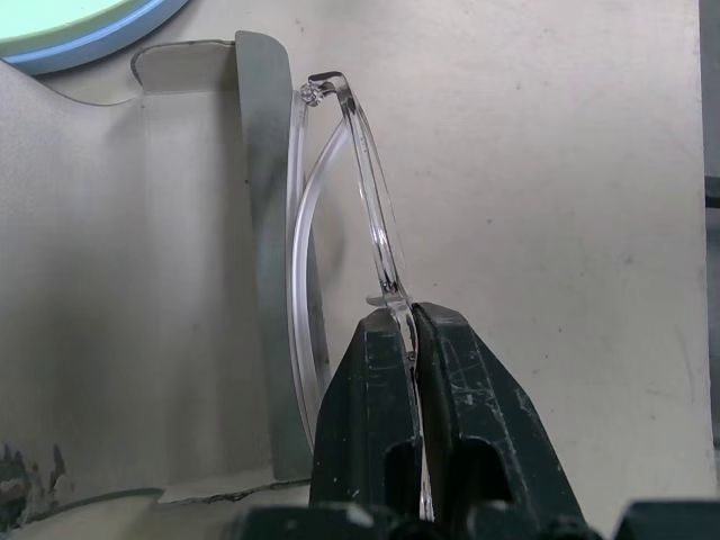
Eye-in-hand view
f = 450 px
Along the camera's viewing axis, the point at (x=442, y=336) is 3.1 inches out.
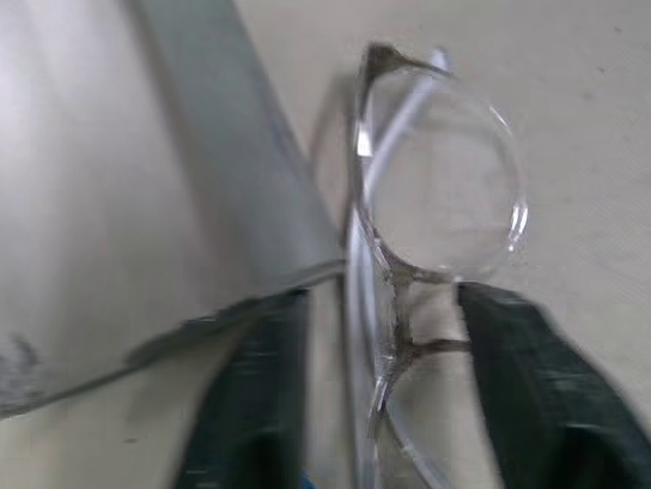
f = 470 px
Along the camera's viewing axis, the point at (x=560, y=183) is 4.4 inches out.
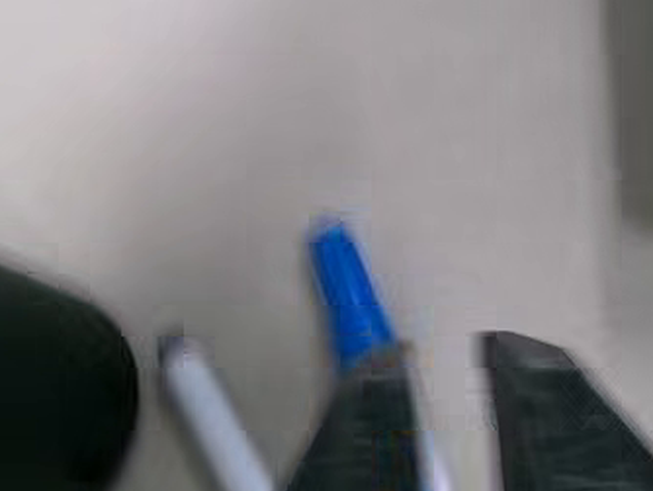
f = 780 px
Along the camera's viewing axis, the point at (x=589, y=329) is 5.4 inches out.
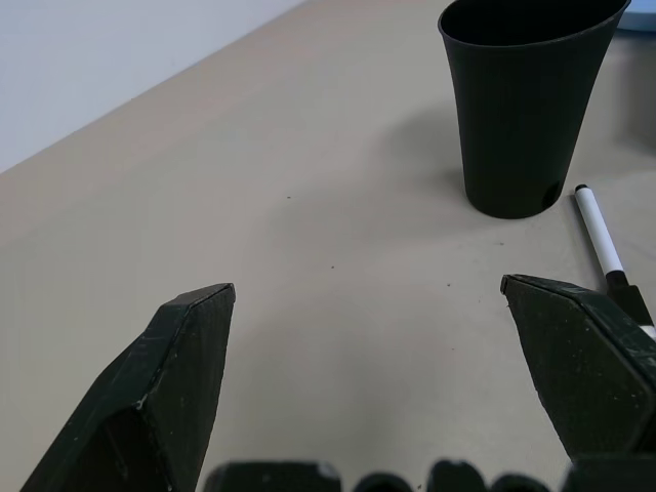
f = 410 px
Along the camera's viewing axis, the point at (x=194, y=441) is 2.9 inches out.
